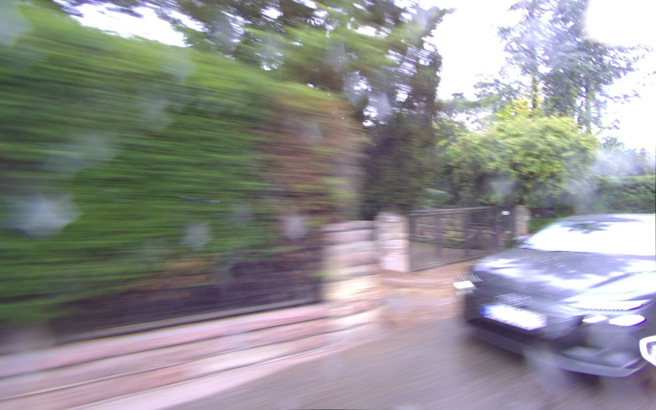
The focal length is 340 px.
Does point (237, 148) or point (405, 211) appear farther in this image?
point (405, 211)

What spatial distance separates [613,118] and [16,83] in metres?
22.9

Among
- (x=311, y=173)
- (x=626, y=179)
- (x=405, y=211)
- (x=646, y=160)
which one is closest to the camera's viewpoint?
(x=311, y=173)

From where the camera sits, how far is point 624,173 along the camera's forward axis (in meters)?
11.8

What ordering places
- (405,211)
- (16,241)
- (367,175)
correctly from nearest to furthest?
(16,241)
(367,175)
(405,211)

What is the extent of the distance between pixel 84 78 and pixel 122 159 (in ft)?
1.76

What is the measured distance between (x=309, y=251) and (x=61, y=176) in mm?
2137

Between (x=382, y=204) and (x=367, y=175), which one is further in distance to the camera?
(x=382, y=204)

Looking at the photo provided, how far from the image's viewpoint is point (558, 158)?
9.77 metres

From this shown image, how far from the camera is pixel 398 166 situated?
7659 millimetres

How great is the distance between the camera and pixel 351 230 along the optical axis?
3.82 m

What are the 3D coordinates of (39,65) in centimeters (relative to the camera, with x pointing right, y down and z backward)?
(-182, -85, -210)

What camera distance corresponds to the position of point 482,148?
36.9 ft

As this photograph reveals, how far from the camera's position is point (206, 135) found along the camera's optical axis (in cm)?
270

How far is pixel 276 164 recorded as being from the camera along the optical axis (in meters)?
3.24

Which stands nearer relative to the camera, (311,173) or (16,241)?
(16,241)

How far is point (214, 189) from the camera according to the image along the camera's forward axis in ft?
9.09

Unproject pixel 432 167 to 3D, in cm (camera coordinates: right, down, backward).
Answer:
(249, -93, -825)

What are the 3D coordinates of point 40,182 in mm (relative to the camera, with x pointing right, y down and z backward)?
(-1848, -150, -2143)

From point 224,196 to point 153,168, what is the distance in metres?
0.56

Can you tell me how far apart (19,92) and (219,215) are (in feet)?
4.73

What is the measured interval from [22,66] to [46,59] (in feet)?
0.43

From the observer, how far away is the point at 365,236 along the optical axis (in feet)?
13.0
